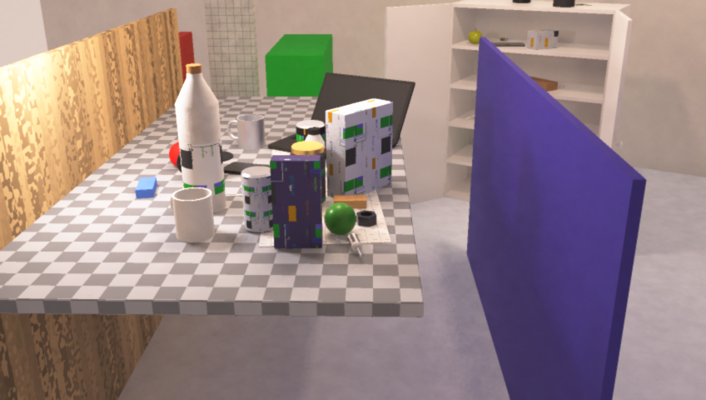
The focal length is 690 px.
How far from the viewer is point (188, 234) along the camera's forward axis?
1.329 m

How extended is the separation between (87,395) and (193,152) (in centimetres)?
72.7

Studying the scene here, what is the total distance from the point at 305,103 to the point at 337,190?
0.974 meters

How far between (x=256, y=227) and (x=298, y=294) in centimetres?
26.7

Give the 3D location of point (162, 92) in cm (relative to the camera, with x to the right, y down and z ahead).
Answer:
(-64.1, -36.1, 231.0)

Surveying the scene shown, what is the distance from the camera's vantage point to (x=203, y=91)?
1399 millimetres

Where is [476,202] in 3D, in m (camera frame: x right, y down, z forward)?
(0.455, 0.008, 2.521)

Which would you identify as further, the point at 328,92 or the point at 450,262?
the point at 450,262

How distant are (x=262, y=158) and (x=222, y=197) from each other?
36.9 cm

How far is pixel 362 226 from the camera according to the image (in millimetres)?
1398

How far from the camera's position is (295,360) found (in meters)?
2.082

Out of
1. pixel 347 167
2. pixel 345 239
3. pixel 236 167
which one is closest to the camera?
pixel 345 239

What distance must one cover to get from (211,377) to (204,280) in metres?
0.917

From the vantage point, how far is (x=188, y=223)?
1.320 m

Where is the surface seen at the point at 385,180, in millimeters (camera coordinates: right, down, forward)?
(78, -46, 1622)

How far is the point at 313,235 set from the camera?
129.0 centimetres

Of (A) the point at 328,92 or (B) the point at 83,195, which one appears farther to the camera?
(A) the point at 328,92

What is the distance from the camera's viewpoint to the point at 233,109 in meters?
2.369

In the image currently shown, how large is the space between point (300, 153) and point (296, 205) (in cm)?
22.0

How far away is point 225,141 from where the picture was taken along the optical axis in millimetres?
1999

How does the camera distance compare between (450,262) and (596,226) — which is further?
(450,262)

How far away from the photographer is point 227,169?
5.649 feet

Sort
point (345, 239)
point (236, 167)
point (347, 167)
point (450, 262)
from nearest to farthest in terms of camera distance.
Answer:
point (345, 239) → point (347, 167) → point (236, 167) → point (450, 262)
